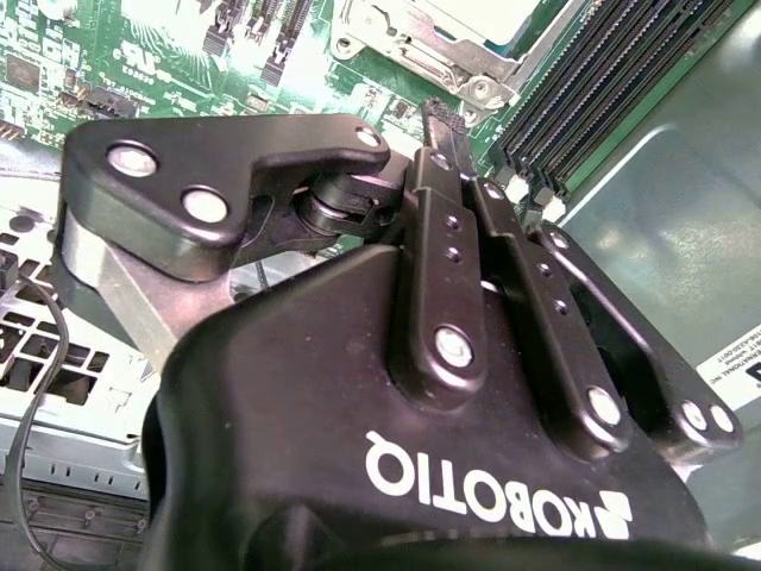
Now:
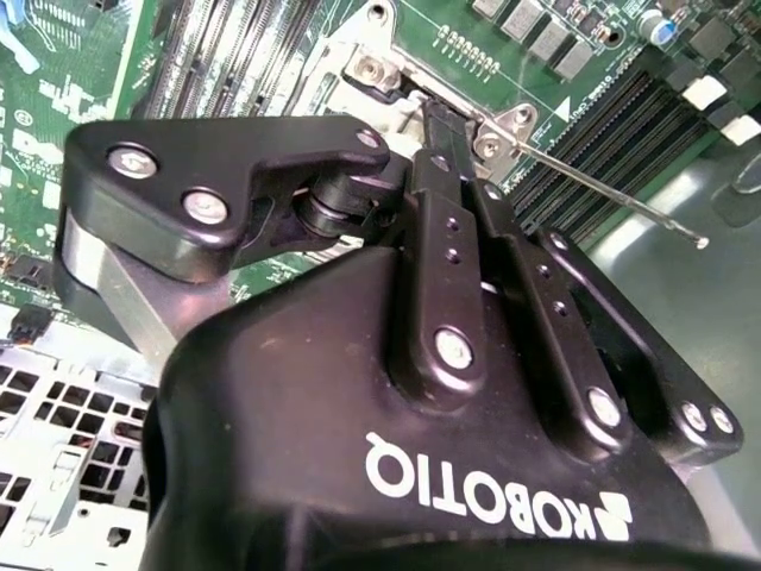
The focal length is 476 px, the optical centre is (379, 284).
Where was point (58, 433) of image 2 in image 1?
hidden
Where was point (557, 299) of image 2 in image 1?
on the gripper
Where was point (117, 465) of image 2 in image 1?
hidden
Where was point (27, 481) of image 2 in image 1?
[105, 356]
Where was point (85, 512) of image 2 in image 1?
hidden
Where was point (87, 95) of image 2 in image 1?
out of view
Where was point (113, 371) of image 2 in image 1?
hidden
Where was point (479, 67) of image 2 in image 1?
out of view
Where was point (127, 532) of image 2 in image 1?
hidden
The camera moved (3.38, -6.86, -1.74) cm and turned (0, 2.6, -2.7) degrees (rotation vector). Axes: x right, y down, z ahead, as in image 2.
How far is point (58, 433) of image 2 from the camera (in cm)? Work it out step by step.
In image 1: hidden, so can't triangulate
Depth ~ 24.5 cm
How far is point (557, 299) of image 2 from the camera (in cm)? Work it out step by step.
In image 1: it moves with the camera, so can't triangulate
Depth ~ 8.4 cm
